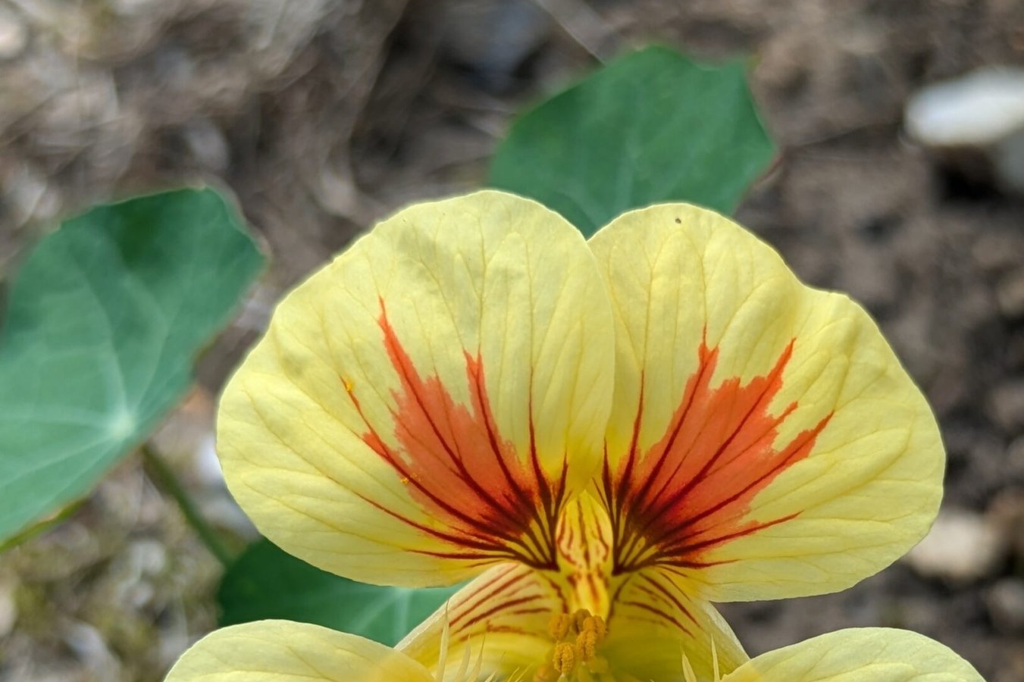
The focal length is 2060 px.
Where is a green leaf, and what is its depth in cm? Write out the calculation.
Location: (637, 139)
Edge pixels: (490, 171), (759, 120)
Size in the image = sqrt((759 - 490)^2 + (171 - 120)^2) = 274 px
Real size: about 2.2 cm
Depth = focal length * real size / size in the image = 2060 * 2.2 / 274 = 16.5 cm
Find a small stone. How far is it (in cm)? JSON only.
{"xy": [1006, 124], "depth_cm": 20.9}
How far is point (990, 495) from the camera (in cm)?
20.2
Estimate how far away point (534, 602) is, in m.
0.140
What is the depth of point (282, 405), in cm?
12.3
